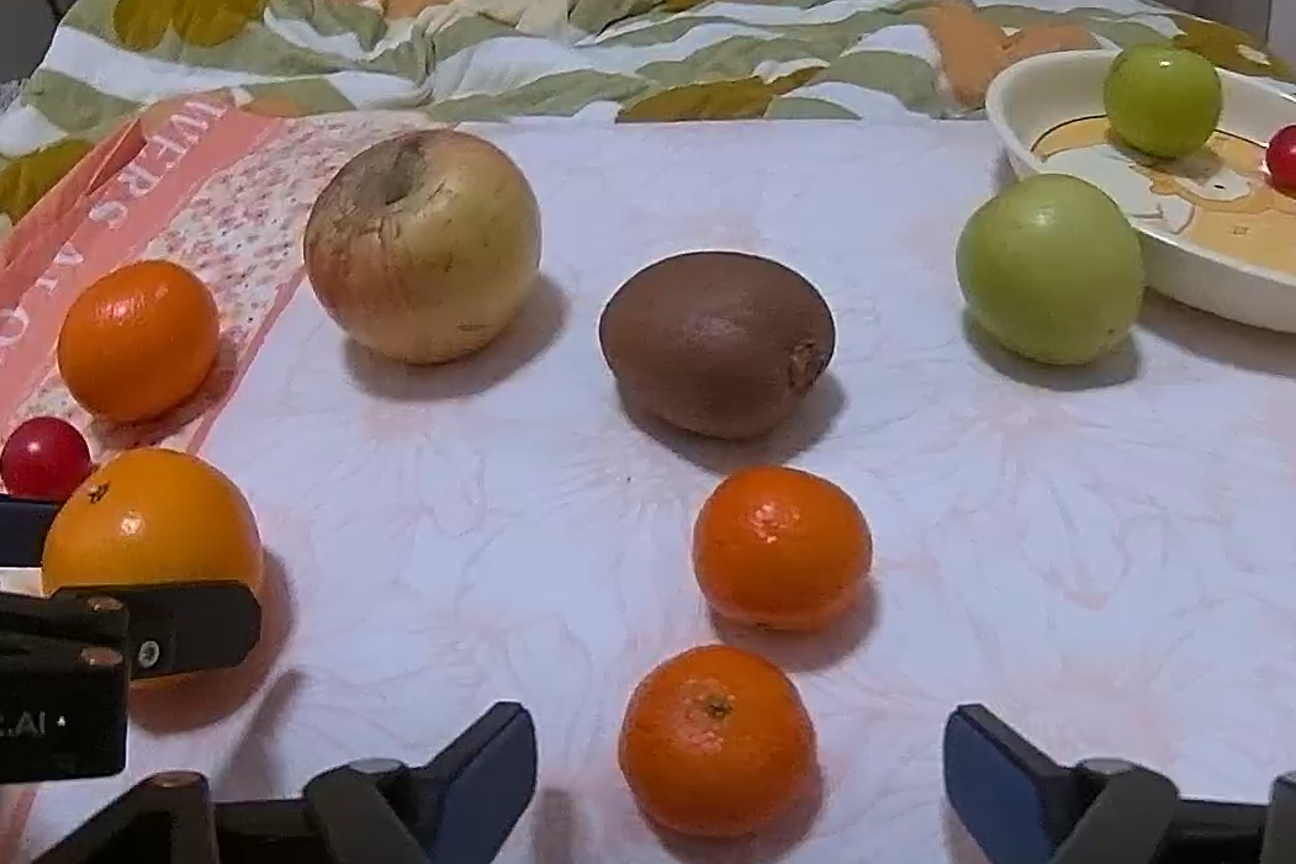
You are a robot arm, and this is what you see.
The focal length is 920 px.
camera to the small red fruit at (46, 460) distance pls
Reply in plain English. The depth of the small red fruit at (46, 460) is 0.226 meters.
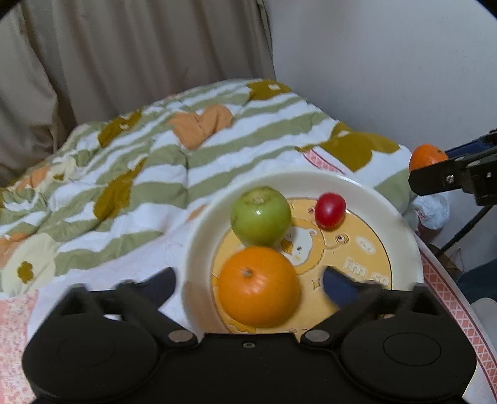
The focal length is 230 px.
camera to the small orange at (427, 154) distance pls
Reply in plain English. The depth of the small orange at (427, 154) is 0.121 meters.
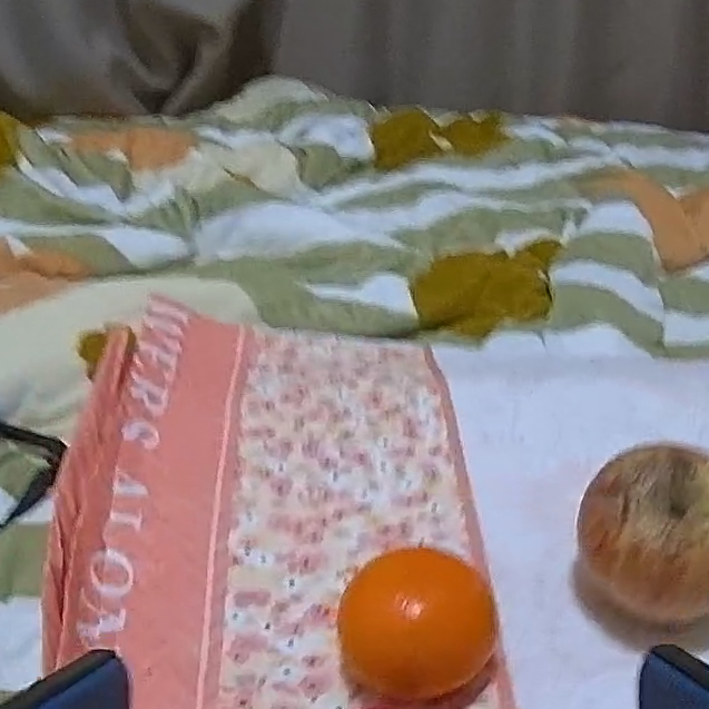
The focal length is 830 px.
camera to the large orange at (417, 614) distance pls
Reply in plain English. The depth of the large orange at (417, 614) is 0.283 meters.
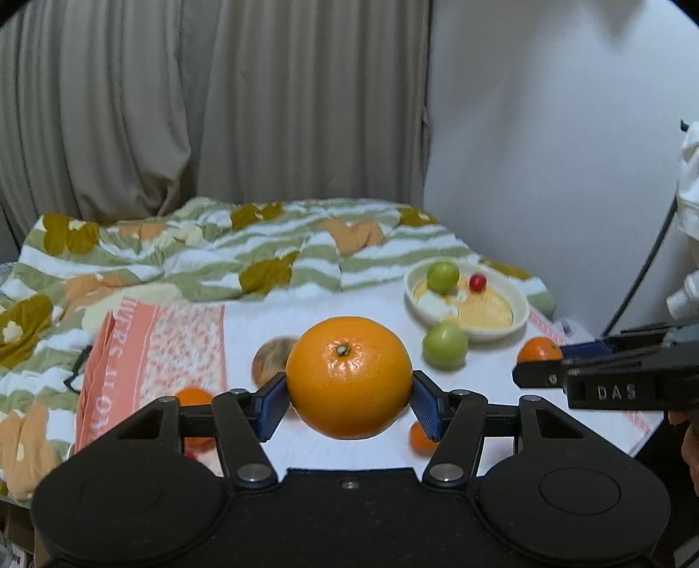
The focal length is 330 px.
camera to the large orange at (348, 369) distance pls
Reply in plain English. The depth of the large orange at (348, 369) is 0.124 meters.
